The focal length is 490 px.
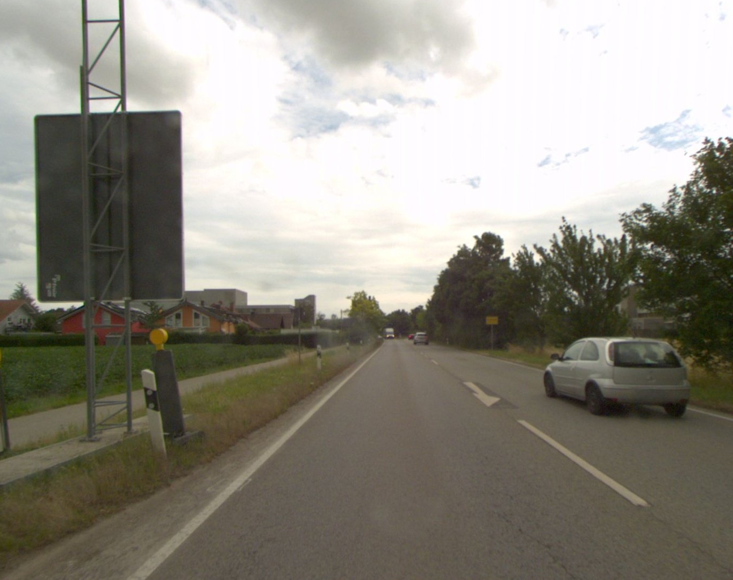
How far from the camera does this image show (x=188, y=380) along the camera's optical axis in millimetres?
20540

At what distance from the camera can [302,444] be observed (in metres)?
7.32

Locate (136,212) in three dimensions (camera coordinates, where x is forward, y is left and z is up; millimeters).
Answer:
(6708, 2973, 973)

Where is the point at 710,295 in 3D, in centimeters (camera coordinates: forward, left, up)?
(1152, -844, -14)

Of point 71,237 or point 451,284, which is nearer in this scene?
point 71,237

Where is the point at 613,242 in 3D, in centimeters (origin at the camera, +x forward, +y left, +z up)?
(2280, -1177, 218)

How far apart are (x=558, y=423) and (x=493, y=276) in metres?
35.5

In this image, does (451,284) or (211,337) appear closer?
(451,284)

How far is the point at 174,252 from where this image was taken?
6644 mm

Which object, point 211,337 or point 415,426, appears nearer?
point 415,426

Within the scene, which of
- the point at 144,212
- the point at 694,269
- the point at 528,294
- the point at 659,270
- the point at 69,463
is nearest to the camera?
the point at 69,463

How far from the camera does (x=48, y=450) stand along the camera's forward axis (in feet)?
24.4

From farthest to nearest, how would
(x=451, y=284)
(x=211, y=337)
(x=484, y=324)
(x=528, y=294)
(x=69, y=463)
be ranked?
(x=211, y=337) > (x=451, y=284) > (x=484, y=324) > (x=528, y=294) > (x=69, y=463)

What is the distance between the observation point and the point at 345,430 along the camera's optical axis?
27.1 ft

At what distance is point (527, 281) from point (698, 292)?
61.2 ft

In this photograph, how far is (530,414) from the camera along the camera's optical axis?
918 centimetres

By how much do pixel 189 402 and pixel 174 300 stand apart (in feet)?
17.8

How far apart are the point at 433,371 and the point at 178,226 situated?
14753 mm

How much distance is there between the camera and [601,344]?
22.1 m

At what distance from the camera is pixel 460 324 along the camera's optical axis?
52.4 metres

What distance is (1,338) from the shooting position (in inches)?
2367

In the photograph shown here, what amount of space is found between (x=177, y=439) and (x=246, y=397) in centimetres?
561

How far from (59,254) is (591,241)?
69.5 ft
